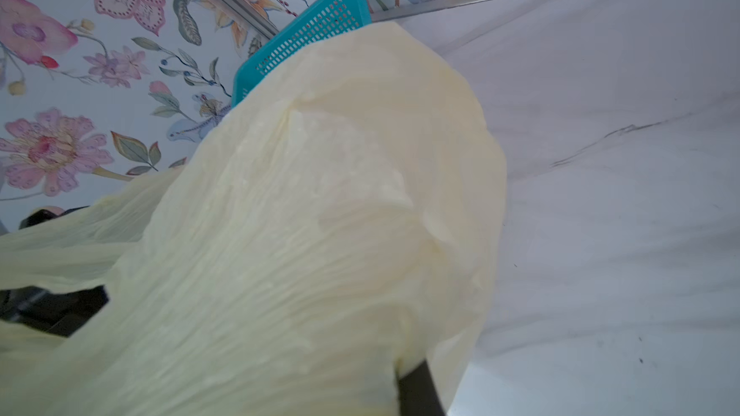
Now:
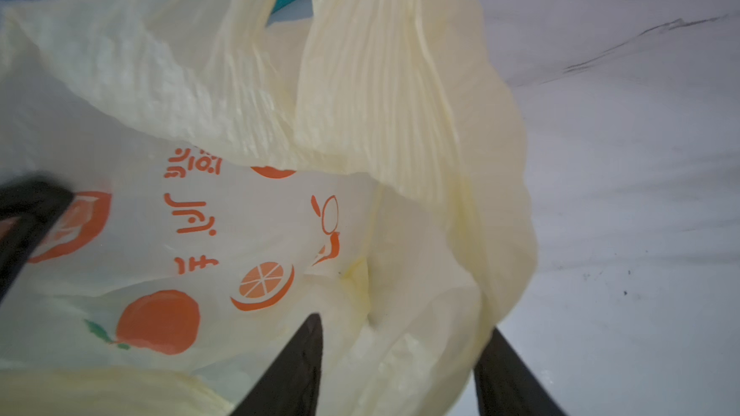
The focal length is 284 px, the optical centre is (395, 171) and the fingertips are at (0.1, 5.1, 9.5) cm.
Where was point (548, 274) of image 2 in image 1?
[566, 342]
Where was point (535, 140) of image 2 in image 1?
[537, 220]
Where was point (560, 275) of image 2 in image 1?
[578, 342]
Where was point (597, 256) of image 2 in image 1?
[607, 323]
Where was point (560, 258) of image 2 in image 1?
[575, 326]
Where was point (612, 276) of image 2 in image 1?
[625, 342]
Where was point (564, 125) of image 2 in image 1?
[559, 207]
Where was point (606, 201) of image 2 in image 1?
[606, 270]
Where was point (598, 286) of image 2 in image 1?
[615, 354]
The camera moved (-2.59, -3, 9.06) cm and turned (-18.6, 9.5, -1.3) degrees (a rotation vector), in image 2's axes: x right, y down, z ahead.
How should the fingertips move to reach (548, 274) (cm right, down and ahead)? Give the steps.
Match in image 1: (566, 342)
Lens distortion: small
Corrected for the turn = (566, 342) rotated by (18.6, -9.5, 1.3) degrees = (489, 229)
Disparity in x = 489 − 548 = -59 px
Pixels from centre = 489 − 395 = 94 px
Depth = (focal length × move right − pixels from centre × move ahead) ÷ disparity = (284 × (-2.59) − 94 × 9.06) ÷ (-59) = (-735.56 − 851.64) ÷ (-59) = -1587.2 ÷ (-59) = 26.9 cm
Right of the camera ≈ 14.5 cm
Down from the camera ≈ 9.1 cm
From the fingertips = (right, down, depth) − fingertips = (14.5, 9.1, 26.9) − (0.1, 5.1, 9.5) = (14.4, 4.0, 17.4) cm
Between the fingers? no
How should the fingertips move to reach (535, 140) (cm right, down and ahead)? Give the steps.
Match in image 1: (537, 220)
Lens distortion: small
Corrected for the turn = (537, 220) rotated by (18.6, -9.5, 1.3) degrees = (481, 129)
Disparity in x = 481 − 535 = -54 px
Pixels from centre = 481 − 395 = 86 px
Depth = (focal length × move right − pixels from centre × move ahead) ÷ disparity = (284 × (-2.59) − 86 × 9.06) ÷ (-54) = (-735.56 − 779.16) ÷ (-54) = -1514.72 ÷ (-54) = 28.1 cm
Right of the camera ≈ 13.9 cm
Down from the camera ≈ -2.9 cm
From the fingertips = (right, down, depth) − fingertips = (13.9, -2.9, 28.1) − (0.1, 5.1, 9.5) = (13.8, -8.0, 18.6) cm
Between the fingers? no
